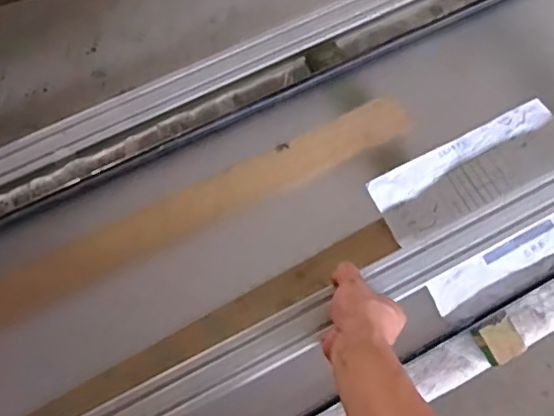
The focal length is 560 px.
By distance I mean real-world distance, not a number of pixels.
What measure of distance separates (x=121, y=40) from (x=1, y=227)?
1.284 metres

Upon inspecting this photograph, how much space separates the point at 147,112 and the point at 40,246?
0.783ft

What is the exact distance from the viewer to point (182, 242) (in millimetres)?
737

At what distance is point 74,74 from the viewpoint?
1852mm

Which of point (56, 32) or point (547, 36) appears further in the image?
point (56, 32)

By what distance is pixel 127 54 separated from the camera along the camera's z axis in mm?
1894

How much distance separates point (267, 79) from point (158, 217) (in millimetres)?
299

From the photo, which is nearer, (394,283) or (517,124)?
(394,283)

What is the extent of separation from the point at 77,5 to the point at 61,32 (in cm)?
9.6

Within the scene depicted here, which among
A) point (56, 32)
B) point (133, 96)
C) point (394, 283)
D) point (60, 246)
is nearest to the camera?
point (394, 283)

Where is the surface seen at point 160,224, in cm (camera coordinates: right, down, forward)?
(-15.1, 2.1, 73.3)

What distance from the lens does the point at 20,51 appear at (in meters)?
1.733

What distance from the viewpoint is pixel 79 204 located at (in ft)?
2.432

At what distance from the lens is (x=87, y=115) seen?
805 millimetres

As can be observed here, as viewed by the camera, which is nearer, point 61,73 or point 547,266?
point 547,266

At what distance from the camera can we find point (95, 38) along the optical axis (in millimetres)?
1815

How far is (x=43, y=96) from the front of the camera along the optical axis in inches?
69.51

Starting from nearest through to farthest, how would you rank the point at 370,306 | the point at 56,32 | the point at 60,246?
the point at 370,306 < the point at 60,246 < the point at 56,32

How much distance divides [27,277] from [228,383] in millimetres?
297

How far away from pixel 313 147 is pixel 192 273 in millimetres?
238

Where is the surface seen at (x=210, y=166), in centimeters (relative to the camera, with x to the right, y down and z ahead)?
(-9.3, -5.8, 79.4)

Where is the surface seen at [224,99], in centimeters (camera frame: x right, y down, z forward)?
(-8.2, -16.8, 87.8)

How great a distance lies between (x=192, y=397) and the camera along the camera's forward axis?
62.5 cm
